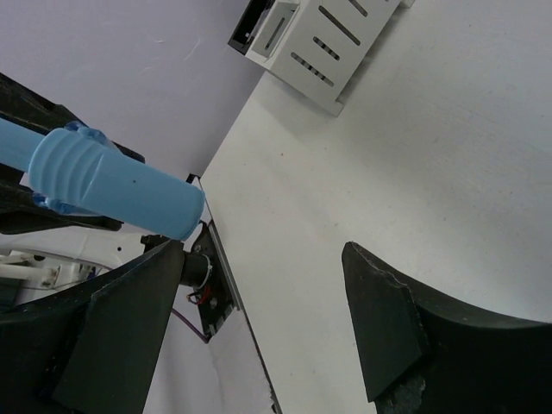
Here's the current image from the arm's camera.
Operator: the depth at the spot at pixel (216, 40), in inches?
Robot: 28.2in.
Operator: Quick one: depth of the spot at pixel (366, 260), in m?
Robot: 0.116m.
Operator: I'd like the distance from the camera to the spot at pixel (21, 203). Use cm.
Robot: 13.0cm.
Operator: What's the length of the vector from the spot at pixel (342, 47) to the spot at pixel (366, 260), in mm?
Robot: 409mm.
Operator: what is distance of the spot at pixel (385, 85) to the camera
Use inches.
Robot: 17.3in.
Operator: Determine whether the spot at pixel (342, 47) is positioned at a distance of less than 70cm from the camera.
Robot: Yes.
